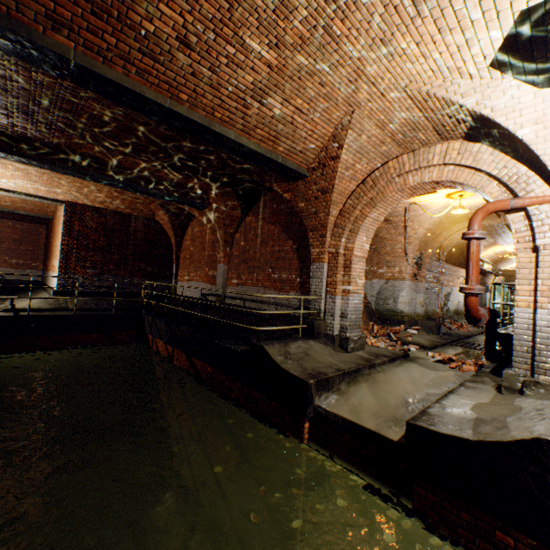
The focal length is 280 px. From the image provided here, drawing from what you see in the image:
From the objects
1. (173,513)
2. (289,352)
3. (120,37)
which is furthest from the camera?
(173,513)

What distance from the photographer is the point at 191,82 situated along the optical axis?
418 centimetres

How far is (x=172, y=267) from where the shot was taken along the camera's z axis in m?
14.6

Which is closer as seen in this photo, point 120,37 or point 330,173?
point 120,37

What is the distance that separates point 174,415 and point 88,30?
9.18 meters

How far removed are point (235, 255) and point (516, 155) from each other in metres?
8.44

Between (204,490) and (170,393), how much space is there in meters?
3.01

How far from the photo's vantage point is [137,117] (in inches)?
210

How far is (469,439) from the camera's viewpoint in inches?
122

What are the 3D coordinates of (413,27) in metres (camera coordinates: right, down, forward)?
(1.64, -2.93, 3.26)

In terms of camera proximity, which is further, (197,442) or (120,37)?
(197,442)

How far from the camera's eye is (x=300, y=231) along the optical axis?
8.41 metres

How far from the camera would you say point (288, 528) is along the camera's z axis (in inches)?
197

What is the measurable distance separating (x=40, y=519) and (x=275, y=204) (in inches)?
439

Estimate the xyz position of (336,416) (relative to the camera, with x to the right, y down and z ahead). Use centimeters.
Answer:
(103, 236, 460)

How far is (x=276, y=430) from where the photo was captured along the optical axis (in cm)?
542

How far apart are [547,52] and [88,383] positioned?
1401 centimetres

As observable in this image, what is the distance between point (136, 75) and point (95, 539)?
10.2 meters

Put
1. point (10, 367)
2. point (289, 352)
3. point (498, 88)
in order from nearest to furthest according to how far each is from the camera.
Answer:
point (498, 88) → point (289, 352) → point (10, 367)

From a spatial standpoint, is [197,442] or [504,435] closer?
[504,435]

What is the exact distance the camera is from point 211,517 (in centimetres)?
675

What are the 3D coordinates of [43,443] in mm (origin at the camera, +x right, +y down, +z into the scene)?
(-7797, 5685, 9258)

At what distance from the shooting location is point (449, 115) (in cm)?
468
